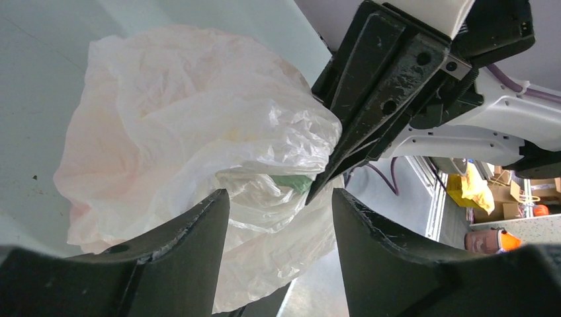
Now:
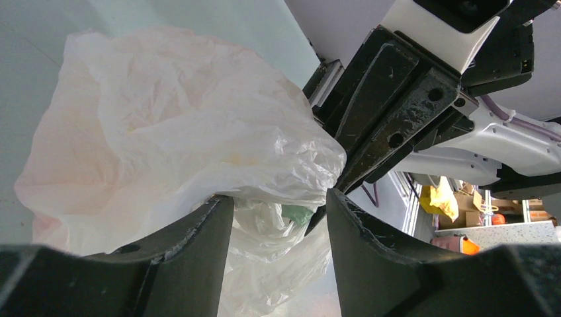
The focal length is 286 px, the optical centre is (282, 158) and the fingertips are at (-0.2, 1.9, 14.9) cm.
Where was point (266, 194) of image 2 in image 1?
[263, 165]
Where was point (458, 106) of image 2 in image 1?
[450, 70]
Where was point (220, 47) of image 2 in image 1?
[221, 37]
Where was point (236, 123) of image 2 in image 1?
[234, 100]
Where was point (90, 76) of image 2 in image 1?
[110, 74]
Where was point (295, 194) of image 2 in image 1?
[291, 162]
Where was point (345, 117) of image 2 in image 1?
[339, 89]
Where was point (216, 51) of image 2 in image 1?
[217, 41]
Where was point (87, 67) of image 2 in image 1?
[107, 67]
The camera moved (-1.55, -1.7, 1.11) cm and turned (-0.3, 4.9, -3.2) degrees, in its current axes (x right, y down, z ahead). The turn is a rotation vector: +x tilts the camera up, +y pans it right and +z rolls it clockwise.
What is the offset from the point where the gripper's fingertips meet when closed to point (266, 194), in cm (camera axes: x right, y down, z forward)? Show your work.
In image 1: (263, 165)
Lens distortion: small
Without the rotation = (263, 165) rotated by (0.3, -4.9, 3.2) degrees = (238, 162)
Shift in y = 162 - 194 = -32 px
Pixels from centre = 162 - 158 = 4 px
Depth = (focal length * move down - pixels from centre * move ahead) / shift = (286 * (-1.7) - 4 * 1.11) / (-32) = (-486.2 - 4.44) / (-32) = -490.64 / (-32) = 15.3 cm
Right of the camera = (x - centre x) * depth / focal length = (266 - 282) * 15.3 / 286 = -0.9 cm
Down from the camera = (y - centre y) * depth / focal length = (194 - 158) * 15.3 / 286 = 1.9 cm
Offset = (right, down, depth) - fingertips = (-0.9, 1.9, 15.3) - (-0.2, 1.9, 14.9) = (-0.7, 0.0, 0.4) cm
If I closed now, would that point be between the fingertips? yes
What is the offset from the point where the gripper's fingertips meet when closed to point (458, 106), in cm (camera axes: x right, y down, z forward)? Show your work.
In image 1: (450, 70)
Lens distortion: small
Without the rotation = (450, 70) rotated by (0.3, -4.9, 3.2) degrees = (423, 81)
Shift in x = 423 - 458 = -35 px
Pixels from centre = 423 - 282 = 141 px
Depth = (focal length * move right - pixels from centre * move ahead) / shift = (286 * (-1.55) - 141 * 1.11) / (-35) = (-443.3 - 156.51) / (-35) = -599.81 / (-35) = 17.1 cm
Right of the camera = (x - centre x) * depth / focal length = (458 - 282) * 17.1 / 286 = 10.5 cm
Down from the camera = (y - centre y) * depth / focal length = (106 - 158) * 17.1 / 286 = -3.1 cm
Offset = (right, down, depth) - fingertips = (10.5, -3.1, 17.1) - (-0.2, 1.9, 14.9) = (10.7, -5.0, 2.2) cm
If I closed now, would that point be between the fingertips? no
